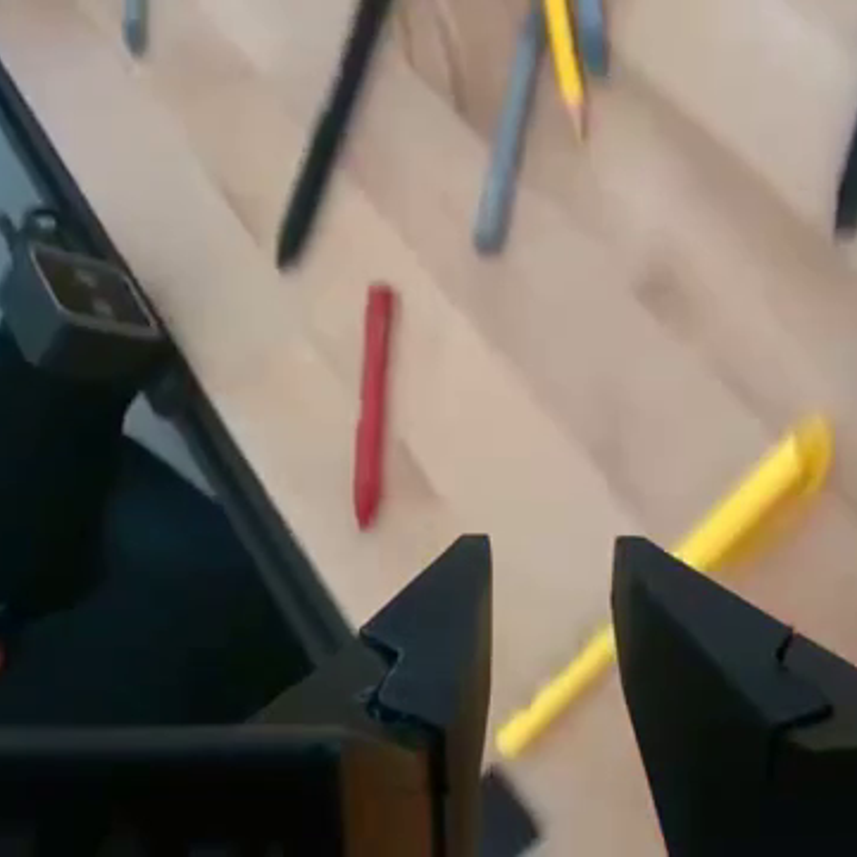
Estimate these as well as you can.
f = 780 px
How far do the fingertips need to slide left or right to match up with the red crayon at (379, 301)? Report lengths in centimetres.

5.1 cm to the left.

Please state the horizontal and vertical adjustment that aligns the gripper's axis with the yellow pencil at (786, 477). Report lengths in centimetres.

7.0 cm to the right, 3.0 cm down.

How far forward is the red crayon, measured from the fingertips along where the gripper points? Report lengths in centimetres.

Approximately 18.4 cm.

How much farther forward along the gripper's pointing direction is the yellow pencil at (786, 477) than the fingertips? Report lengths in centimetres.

Approximately 9.8 cm.

